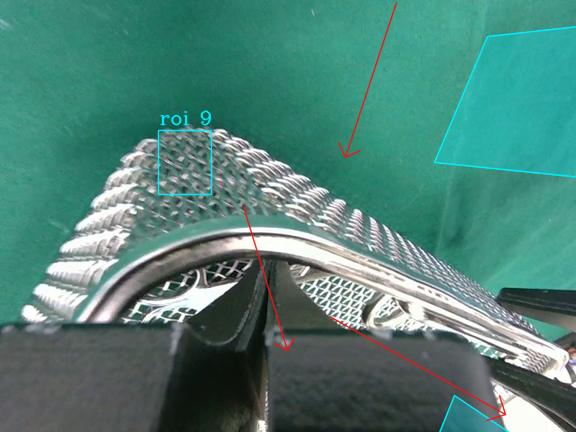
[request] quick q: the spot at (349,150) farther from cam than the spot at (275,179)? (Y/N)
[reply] Y.
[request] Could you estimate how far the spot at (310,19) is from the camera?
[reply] It's about 10.5cm away.
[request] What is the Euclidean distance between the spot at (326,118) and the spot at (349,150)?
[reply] 1.9cm
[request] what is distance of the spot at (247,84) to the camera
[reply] 11.0cm from the camera.
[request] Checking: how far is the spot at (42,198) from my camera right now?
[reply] Around 10.9cm.
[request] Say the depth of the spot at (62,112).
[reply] I'd say 9.7cm.
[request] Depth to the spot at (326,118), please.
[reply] 12.7cm from the camera.
